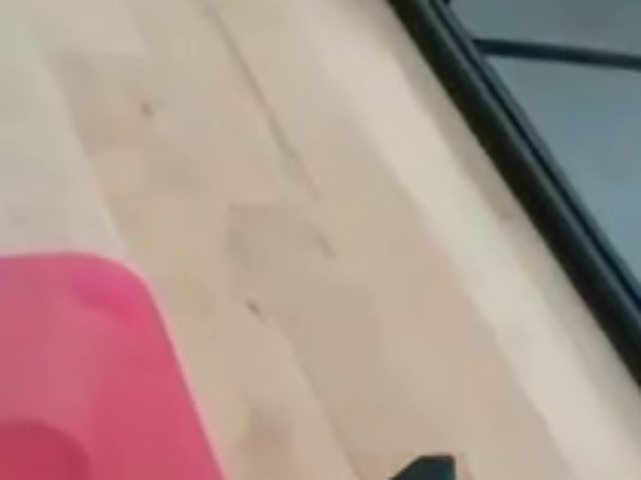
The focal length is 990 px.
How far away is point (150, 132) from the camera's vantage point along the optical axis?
43.7 cm

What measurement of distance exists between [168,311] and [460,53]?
25.0 cm

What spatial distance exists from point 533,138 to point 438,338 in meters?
0.151

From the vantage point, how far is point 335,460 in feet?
1.150

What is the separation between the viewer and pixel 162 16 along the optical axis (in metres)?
0.498

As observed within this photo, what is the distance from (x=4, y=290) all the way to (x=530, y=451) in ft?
0.670

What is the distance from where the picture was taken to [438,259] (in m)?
0.444

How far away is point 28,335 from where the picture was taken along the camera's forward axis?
0.981 ft

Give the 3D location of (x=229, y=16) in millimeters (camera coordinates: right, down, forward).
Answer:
(-42, -109, 516)

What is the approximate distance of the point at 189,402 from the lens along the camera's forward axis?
267 millimetres

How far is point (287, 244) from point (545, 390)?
12.5 cm

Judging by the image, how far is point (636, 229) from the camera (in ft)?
6.677

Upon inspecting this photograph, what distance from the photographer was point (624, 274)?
45.4 cm

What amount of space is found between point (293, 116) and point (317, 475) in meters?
0.195

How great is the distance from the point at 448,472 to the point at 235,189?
0.338 m

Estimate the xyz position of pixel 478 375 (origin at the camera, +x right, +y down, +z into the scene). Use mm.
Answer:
(66, 56, 403)

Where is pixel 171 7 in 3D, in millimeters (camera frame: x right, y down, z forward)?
(-67, -110, 504)

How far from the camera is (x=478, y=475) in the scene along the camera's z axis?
0.364 metres
